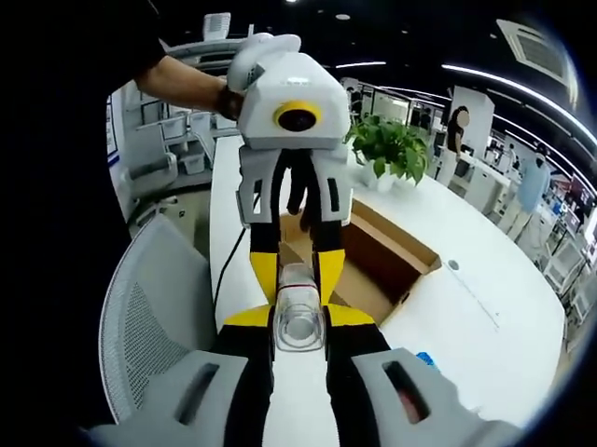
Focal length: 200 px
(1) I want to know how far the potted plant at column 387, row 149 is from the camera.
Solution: about 61.4 centimetres
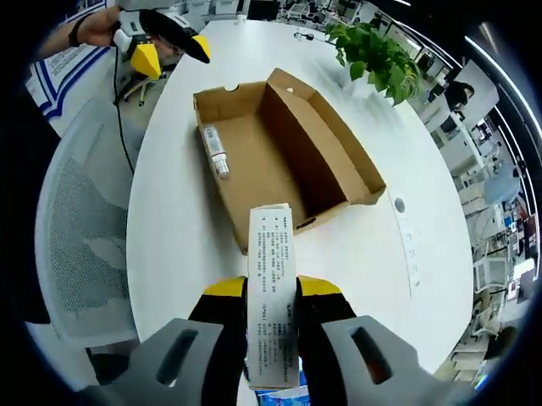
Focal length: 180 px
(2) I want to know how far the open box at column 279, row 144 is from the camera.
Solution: about 35.3 centimetres
